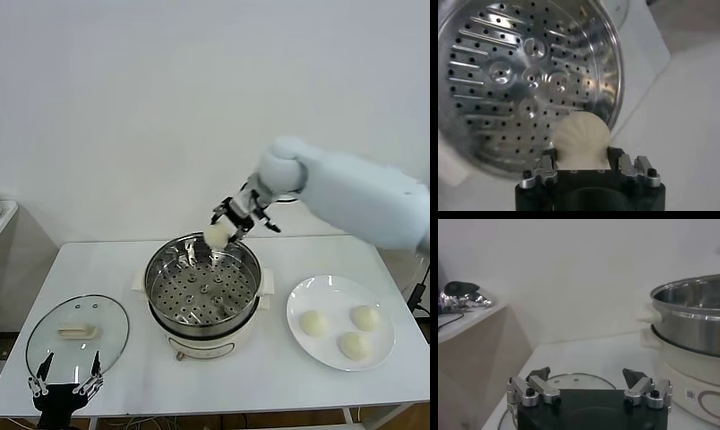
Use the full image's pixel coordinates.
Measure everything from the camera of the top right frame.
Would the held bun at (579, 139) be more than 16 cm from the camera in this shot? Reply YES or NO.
YES
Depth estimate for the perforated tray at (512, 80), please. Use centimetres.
30.7
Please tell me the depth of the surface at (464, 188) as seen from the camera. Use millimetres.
397
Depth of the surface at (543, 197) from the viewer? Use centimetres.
13.6
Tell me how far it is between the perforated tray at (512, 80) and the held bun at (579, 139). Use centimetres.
15.7
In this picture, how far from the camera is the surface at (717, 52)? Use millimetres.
637
